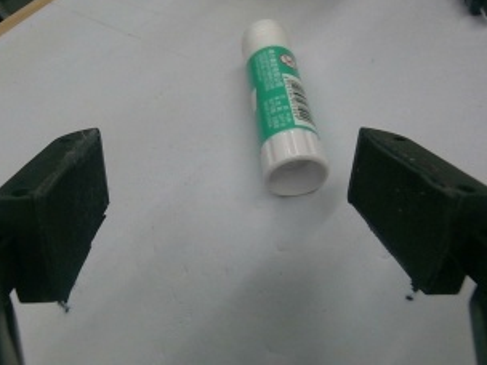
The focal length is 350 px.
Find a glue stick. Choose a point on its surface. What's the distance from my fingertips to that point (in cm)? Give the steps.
Where the fingertips would meet: at (227, 158), depth ≈ 10.8 cm
Glue stick: at (284, 103), depth ≈ 14.6 cm
Forward = object depth − fingertip depth = 14.6 − 10.8 = 3.8 cm
Right of the fingertips ≈ 2.6 cm
Down from the fingertips ≈ -2.5 cm
Total distance = √(forward² + right² + down²) = √(3.8² + 2.6² + (-2.5)²) = 5.2 cm
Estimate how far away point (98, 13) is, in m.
0.31
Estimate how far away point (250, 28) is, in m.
0.19
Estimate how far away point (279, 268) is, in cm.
13.1
